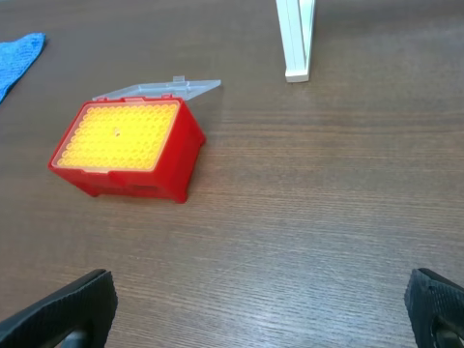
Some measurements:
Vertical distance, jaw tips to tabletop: 158 millimeters
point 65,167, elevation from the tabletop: 60 millimeters
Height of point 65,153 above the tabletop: 59 millimeters
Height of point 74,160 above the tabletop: 59 millimeters
